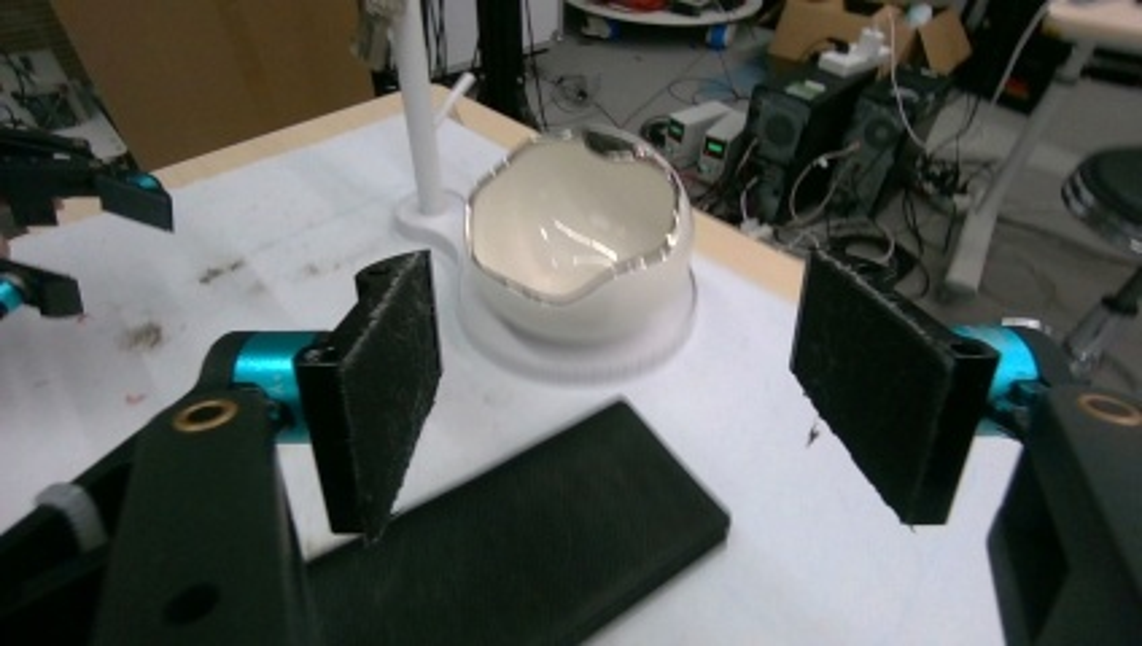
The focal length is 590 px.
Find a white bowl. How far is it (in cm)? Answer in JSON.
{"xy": [580, 222], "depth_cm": 39.5}
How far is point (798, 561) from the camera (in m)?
0.28
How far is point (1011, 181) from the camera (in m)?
1.48
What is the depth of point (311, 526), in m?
0.29
